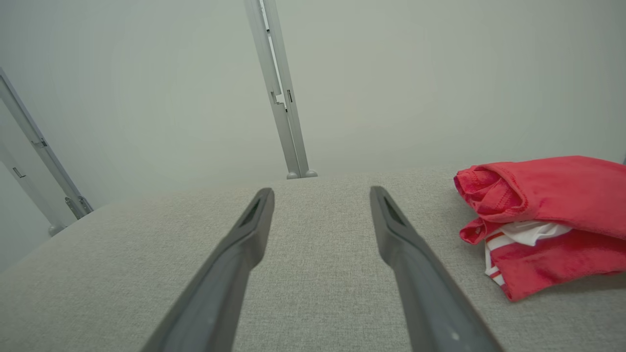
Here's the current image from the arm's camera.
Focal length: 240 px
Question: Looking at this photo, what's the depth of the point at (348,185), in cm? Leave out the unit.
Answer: 41.5

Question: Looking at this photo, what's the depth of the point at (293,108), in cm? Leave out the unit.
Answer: 71.5

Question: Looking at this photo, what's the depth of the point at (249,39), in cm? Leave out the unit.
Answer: 64.9

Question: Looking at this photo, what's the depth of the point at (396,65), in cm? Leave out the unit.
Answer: 62.2

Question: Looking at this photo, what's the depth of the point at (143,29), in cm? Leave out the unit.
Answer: 67.5

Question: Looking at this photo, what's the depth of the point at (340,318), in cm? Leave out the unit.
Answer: 21.0

